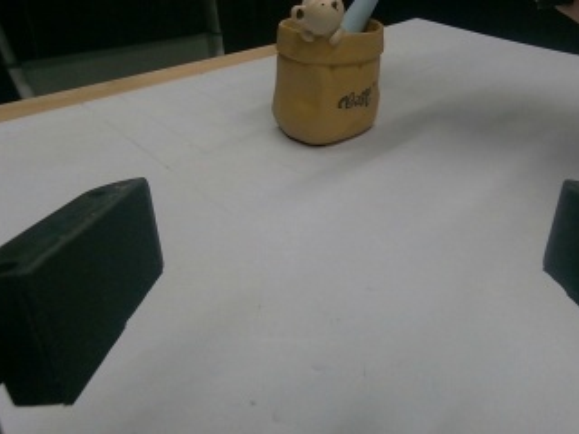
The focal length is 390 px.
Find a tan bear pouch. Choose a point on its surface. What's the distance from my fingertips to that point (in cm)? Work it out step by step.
Where the fingertips would meet: pixel (351, 200), depth ≈ 10.8 cm
Tan bear pouch: pixel (326, 87), depth ≈ 26.8 cm
Ahead = object depth - fingertip depth = 26.8 - 10.8 = 16.0 cm
Right of the fingertips ≈ -1.0 cm
Down from the fingertips ≈ -8.4 cm
Total distance = √(ahead² + right² + down²) = √(16.0² + (-1.0)² + (-8.4)²) = 18.1 cm
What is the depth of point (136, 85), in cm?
41.2
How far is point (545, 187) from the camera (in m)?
0.263
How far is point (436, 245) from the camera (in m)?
0.213
